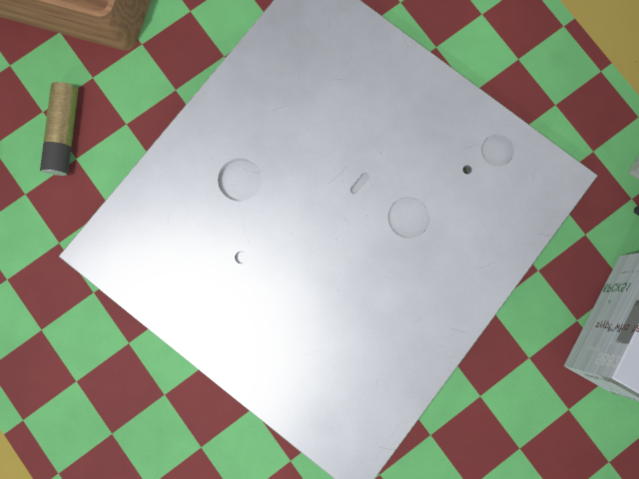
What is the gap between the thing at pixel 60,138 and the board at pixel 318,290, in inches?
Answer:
1
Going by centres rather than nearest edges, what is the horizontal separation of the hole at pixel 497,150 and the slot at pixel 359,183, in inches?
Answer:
3
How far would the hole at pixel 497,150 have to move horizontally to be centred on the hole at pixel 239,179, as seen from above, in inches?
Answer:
6
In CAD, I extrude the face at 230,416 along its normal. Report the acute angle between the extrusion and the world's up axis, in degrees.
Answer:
0
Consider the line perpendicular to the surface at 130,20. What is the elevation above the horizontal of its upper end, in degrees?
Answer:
0
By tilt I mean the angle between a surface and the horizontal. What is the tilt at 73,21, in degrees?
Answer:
90
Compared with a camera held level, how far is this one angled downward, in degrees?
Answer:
84
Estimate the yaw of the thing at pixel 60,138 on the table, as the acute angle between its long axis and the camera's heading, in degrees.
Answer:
1
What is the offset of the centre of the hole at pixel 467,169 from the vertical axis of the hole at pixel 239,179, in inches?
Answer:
5
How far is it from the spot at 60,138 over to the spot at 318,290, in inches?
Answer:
6
